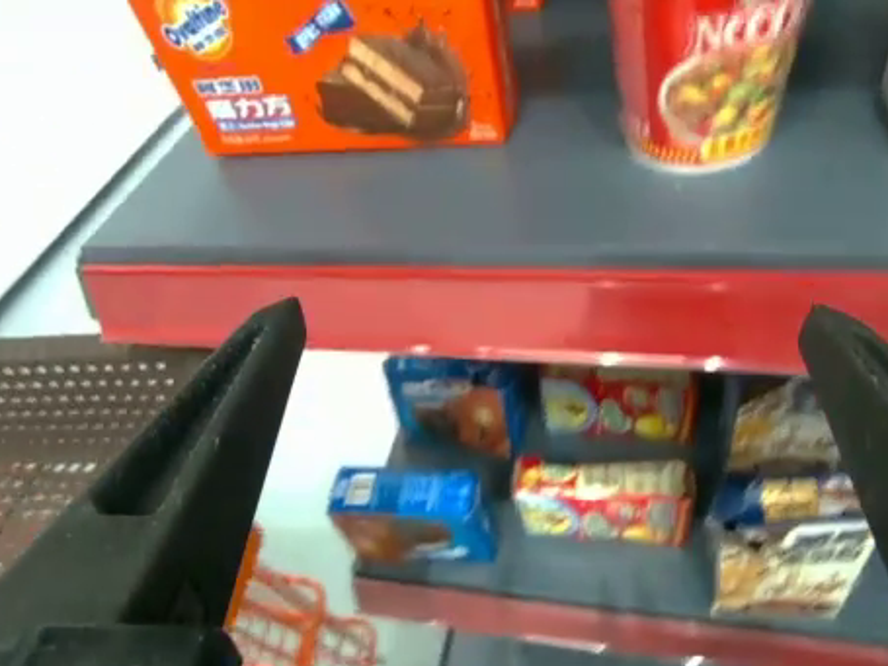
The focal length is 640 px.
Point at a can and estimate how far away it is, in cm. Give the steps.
Pixel: (703, 49)
Endpoints: (619, 86), (783, 86)
Size in the image = 783 - 619 = 164 px
Actual size ≈ 6.7 cm
Depth = focal length · actual size / size in the image = 640 · 6.7 / 164 = 26.1 cm
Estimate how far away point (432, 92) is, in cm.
31.2
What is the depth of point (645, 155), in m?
0.297
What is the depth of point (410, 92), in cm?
31.4
